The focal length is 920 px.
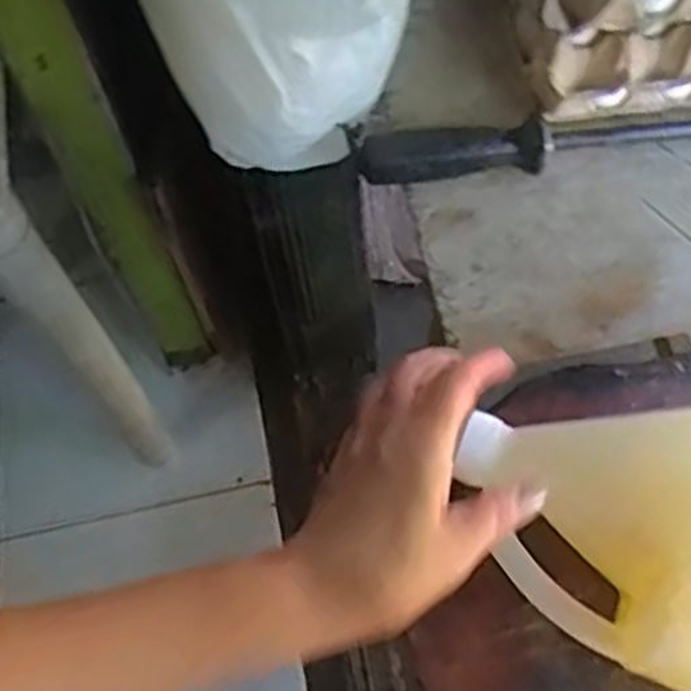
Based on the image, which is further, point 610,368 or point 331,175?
point 331,175

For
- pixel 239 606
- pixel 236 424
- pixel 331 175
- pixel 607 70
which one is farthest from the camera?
pixel 236 424

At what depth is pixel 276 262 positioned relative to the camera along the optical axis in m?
1.112

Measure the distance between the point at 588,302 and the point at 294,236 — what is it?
1.829ft

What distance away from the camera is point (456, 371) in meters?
0.451

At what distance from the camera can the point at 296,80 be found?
0.538m

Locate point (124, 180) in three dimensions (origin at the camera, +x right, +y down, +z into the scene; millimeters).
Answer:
(-248, -188, 1047)

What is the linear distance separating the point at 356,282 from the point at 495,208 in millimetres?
601

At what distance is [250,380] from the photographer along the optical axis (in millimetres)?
1391

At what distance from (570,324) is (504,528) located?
18.8cm

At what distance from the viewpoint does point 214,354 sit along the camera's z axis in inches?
55.51

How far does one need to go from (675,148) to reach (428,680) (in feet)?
1.264

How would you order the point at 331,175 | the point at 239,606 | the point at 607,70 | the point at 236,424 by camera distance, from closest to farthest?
the point at 239,606, the point at 607,70, the point at 331,175, the point at 236,424

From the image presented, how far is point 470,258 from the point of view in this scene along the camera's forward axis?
59.9cm

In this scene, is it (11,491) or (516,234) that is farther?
(11,491)

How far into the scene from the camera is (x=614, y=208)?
607 mm

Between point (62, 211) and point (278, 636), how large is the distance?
4.214 feet

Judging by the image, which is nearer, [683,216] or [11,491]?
[683,216]

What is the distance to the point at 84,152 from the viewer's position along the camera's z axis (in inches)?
38.90

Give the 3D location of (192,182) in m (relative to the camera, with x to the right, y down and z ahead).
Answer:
(-0.171, -0.186, 1.044)

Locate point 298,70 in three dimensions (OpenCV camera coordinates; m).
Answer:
(-0.027, -0.162, 0.533)

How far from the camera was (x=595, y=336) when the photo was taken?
0.570 meters

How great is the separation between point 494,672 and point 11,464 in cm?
106.7
